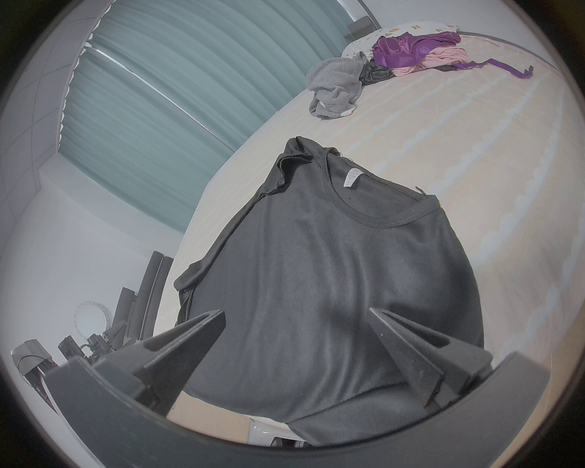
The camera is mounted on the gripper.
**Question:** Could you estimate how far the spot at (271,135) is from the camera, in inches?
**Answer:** The depth is 25.2 inches.

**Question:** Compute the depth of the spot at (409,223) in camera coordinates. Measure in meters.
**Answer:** About 0.129 meters from the camera.

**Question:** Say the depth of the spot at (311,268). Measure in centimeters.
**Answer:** Maybe 17.7 centimeters.

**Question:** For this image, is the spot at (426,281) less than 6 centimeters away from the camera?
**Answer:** no

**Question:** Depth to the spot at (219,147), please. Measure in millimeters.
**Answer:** About 1403 millimeters.

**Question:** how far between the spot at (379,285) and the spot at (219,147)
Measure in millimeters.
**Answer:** About 1781 millimeters.

